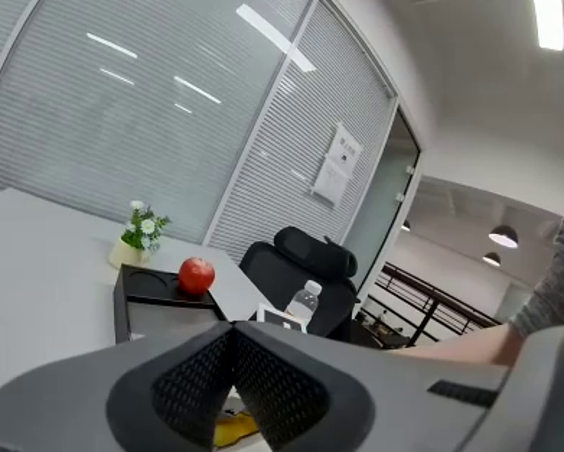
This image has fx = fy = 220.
<question>dist pixel (x=382, y=74) to pixel (x=270, y=104) in cm? Round it. Digits only.</question>
<answer>119</answer>
<question>Need the closer of pixel (x=245, y=87) and pixel (x=382, y=74) to the camera.</question>
<answer>pixel (x=245, y=87)</answer>
<question>pixel (x=198, y=309) further from lens than pixel (x=297, y=87)
Reply YES or NO.</question>
<answer>NO</answer>
<question>How far back from the lens is pixel (x=344, y=55) in cm? Round it. Digits only.</question>
<answer>124</answer>
